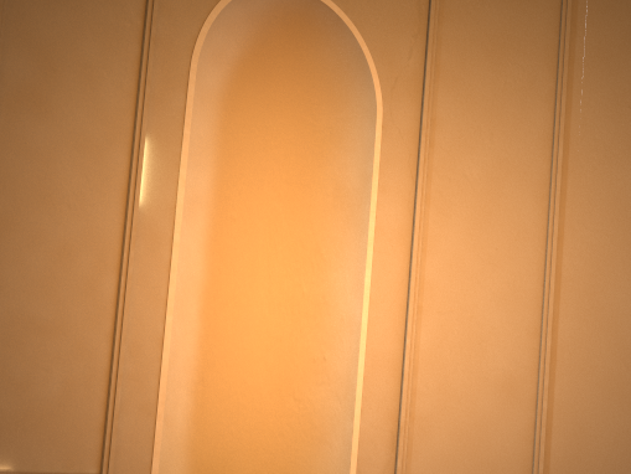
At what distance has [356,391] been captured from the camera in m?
4.81

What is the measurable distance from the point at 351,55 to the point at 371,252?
0.92 meters

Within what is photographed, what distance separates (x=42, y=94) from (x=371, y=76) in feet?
5.21

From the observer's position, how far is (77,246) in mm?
4135

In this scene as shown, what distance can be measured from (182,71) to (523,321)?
6.32ft

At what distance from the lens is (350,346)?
4907 millimetres

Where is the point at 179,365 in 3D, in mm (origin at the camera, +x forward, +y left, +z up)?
(4855, 604, -570)

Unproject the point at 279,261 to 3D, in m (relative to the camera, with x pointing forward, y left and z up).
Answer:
(5.15, 0.17, -0.11)

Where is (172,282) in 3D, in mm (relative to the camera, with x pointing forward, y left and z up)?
(4412, 571, -183)

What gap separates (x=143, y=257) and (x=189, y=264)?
605mm

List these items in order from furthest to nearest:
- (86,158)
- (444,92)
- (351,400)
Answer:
(444,92) → (351,400) → (86,158)

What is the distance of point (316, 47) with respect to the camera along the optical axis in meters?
5.16

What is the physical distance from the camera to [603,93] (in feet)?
17.4

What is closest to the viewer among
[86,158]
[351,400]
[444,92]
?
[86,158]

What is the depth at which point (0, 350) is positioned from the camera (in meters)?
3.86

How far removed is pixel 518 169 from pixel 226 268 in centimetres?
145

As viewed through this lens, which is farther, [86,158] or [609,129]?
[609,129]

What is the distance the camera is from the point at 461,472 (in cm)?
492

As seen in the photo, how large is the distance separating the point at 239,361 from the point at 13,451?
1.39 m

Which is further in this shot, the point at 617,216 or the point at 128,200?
the point at 617,216

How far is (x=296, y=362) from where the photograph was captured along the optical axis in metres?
5.06

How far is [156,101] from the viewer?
4.43 meters

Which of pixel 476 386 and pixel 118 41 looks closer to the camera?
pixel 118 41
